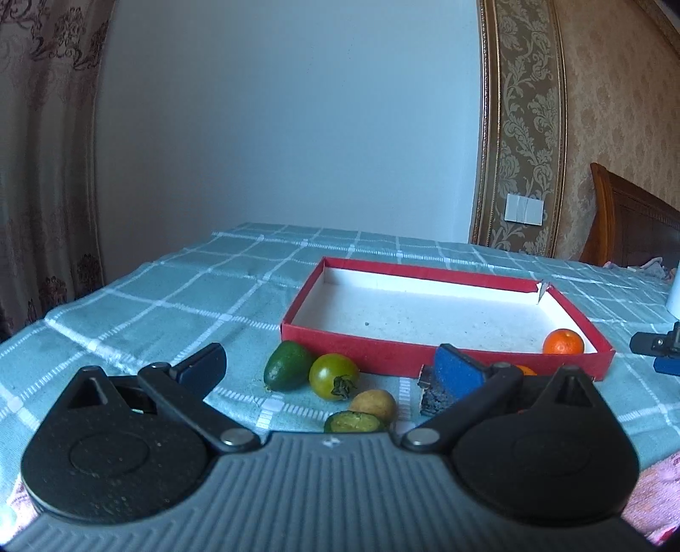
* **pixel (550, 188) z distance from camera:** 88.8 centimetres
* **pixel (313, 251) z distance from camera:** 56.3 centimetres
* **pixel (290, 197) to pixel (202, 492) dist:** 90.6 centimetres
* **straight-line distance pixel (479, 164) to pixel (338, 330):** 78.6 centimetres
* **depth at pixel (479, 164):** 83.6 centimetres
